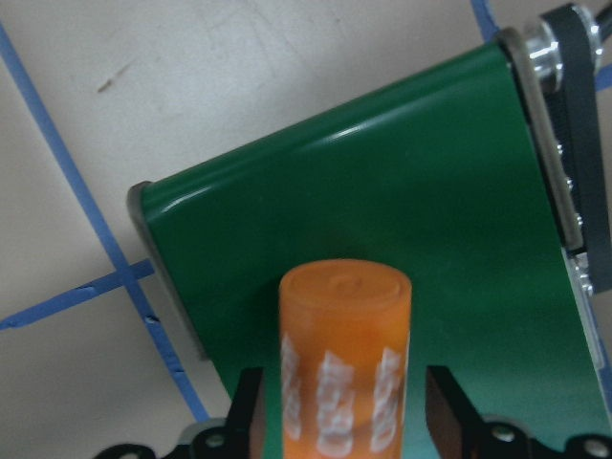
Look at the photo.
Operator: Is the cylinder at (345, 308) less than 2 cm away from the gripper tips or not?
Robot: No.
